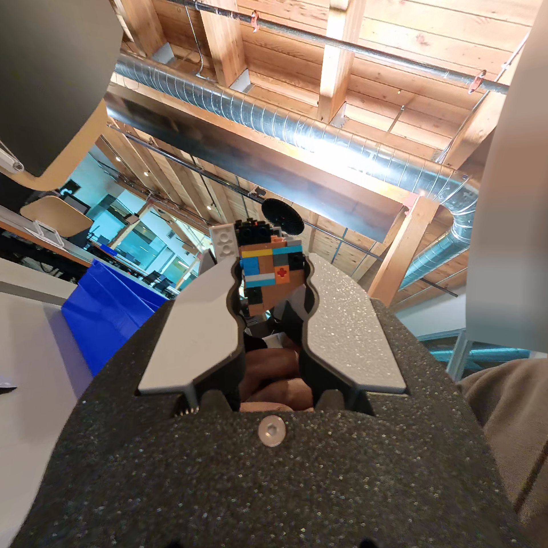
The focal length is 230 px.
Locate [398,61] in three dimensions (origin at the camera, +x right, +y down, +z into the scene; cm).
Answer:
(78.5, -133.8, 144.8)

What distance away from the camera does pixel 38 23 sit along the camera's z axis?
35.4 centimetres

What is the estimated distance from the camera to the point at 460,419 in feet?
0.181

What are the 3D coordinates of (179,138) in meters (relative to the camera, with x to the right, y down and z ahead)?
(-1.212, -1.744, 2.955)

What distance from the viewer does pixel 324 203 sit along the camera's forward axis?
2462 mm

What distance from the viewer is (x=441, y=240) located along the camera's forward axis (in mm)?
2199

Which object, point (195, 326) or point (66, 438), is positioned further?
point (195, 326)

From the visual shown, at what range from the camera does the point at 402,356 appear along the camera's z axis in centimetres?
7.0

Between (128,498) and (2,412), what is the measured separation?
22.4cm

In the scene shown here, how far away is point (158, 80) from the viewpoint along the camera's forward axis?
8.095 ft

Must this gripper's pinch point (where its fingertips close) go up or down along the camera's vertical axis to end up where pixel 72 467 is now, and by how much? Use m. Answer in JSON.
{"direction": "down", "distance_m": 0.050}

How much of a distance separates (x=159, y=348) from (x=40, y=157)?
523 mm

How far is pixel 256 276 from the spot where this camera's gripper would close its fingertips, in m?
0.031

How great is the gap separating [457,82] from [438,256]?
1.438 m

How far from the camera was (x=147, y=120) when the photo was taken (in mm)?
3141

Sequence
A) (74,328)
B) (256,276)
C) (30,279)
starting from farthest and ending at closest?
(30,279) > (74,328) > (256,276)

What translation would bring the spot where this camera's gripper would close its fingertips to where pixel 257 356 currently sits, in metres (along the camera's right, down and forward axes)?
(-0.011, 0.070, 0.023)

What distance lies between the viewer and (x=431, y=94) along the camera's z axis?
195.6 cm

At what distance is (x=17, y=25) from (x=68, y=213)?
1.661m

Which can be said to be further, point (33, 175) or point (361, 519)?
point (33, 175)

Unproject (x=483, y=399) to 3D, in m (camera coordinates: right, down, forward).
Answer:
(0.267, 0.160, 0.294)

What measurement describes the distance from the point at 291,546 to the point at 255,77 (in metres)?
3.568

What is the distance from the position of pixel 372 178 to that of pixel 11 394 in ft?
8.669

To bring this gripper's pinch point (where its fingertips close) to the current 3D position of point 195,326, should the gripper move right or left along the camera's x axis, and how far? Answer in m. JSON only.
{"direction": "left", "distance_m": 0.027}

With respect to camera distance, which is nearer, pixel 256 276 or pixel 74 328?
pixel 256 276

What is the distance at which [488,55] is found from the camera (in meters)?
1.608

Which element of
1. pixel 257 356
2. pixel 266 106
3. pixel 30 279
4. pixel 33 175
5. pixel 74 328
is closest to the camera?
pixel 257 356
